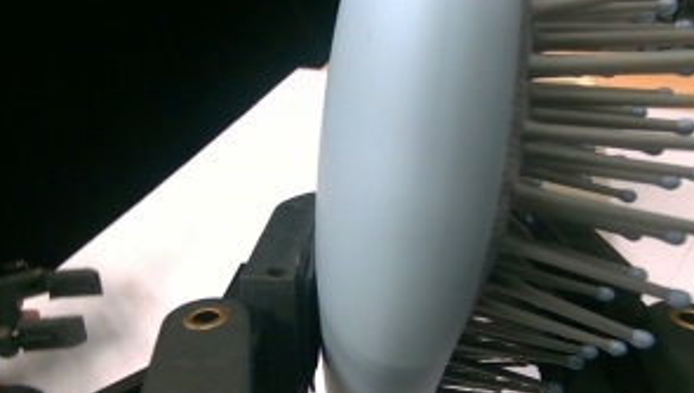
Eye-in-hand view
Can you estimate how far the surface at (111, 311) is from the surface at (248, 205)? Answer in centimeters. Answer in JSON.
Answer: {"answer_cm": 15.0}
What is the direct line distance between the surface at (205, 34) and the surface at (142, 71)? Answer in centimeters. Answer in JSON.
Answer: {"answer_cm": 18.4}
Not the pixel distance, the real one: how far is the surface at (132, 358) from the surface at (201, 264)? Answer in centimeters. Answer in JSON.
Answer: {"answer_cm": 9.4}
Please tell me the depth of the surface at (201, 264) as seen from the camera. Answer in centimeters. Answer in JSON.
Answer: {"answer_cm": 45.4}
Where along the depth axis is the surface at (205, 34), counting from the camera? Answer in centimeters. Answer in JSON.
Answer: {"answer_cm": 124.6}
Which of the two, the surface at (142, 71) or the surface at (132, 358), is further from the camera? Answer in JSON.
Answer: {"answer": "surface at (142, 71)"}
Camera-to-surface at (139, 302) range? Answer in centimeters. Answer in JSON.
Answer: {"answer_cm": 45.0}
